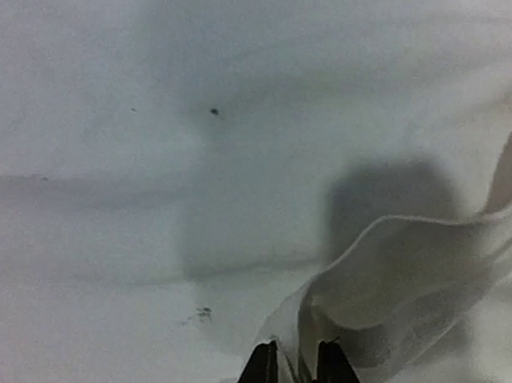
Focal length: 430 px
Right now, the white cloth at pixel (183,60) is 9.8 cm from the gripper tips.
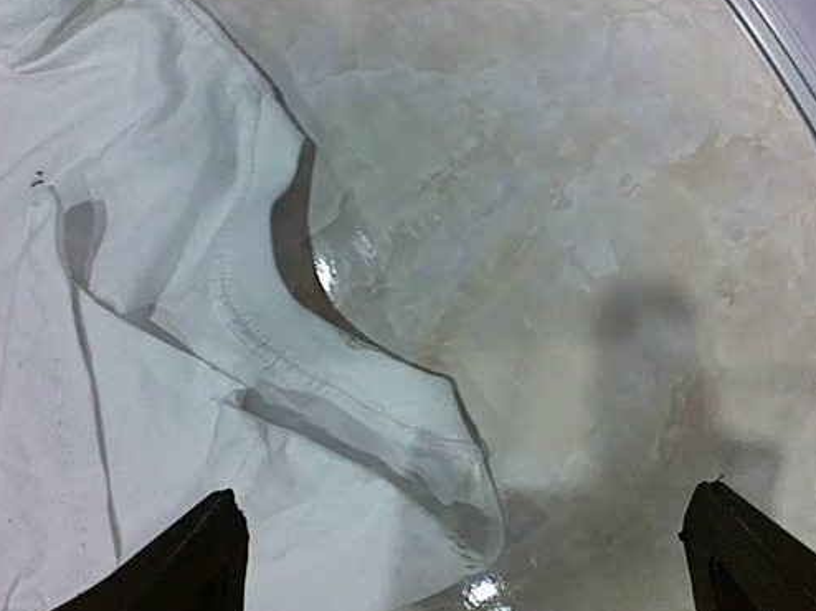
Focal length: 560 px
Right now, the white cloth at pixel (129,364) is 16.9 cm from the gripper tips.
